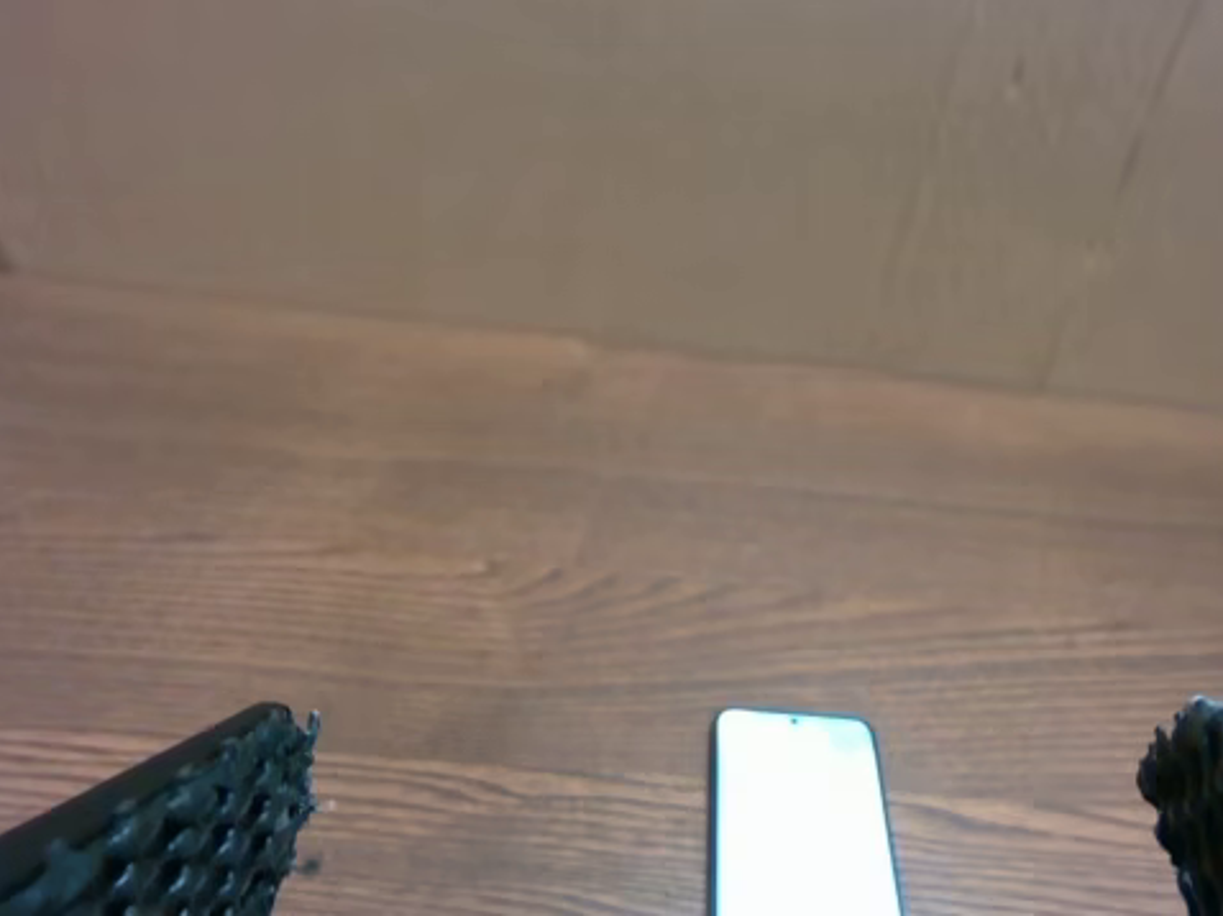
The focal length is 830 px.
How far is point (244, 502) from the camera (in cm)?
46.4
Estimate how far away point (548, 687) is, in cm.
39.3
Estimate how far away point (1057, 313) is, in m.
0.646
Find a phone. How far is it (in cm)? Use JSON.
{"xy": [799, 802], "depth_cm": 35.8}
